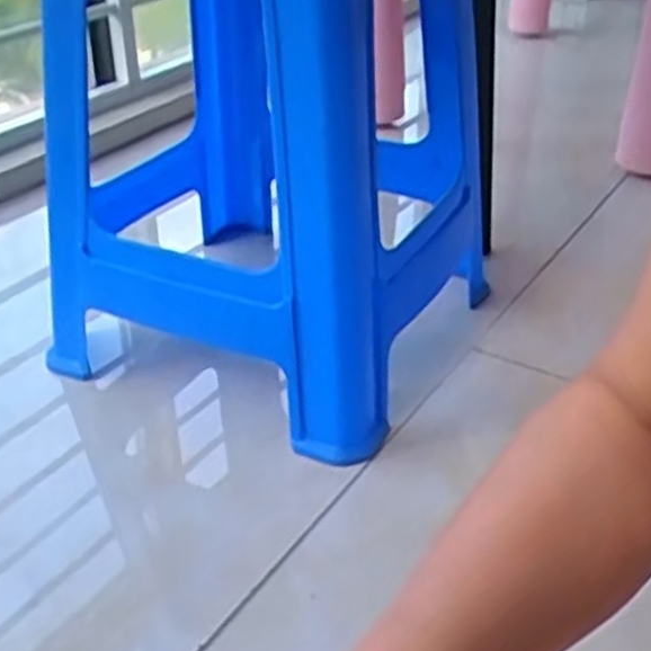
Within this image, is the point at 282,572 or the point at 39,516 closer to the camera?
the point at 282,572

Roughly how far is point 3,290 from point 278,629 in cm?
96.7

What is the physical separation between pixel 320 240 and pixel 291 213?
1.48 inches

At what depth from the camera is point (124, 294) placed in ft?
2.62

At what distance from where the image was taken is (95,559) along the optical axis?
1.88 meters

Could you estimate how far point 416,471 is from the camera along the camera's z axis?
771 millimetres

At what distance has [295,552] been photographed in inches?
27.14

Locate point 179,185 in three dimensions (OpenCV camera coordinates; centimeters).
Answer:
(-17.4, -16.7, 105.7)

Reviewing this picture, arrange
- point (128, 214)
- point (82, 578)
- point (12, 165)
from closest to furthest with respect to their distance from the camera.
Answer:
point (128, 214)
point (12, 165)
point (82, 578)

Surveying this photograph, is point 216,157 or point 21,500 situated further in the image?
point 21,500

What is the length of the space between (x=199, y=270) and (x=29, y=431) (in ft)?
3.08

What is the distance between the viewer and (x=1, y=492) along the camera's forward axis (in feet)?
5.03

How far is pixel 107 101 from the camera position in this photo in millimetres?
1500

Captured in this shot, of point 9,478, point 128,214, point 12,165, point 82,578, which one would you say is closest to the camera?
point 128,214

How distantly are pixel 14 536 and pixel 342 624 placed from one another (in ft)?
3.74

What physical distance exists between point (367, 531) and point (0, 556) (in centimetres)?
112.5

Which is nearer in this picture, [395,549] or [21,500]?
[395,549]

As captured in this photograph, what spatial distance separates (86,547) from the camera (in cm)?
183.0

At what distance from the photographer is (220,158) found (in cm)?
108.3

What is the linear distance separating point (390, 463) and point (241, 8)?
0.57 metres

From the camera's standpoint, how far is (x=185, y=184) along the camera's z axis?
1.06 meters

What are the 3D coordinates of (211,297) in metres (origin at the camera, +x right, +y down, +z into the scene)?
(-0.098, -0.024, 0.762)

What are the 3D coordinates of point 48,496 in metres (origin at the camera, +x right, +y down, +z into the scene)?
(-0.511, 0.315, 1.647)
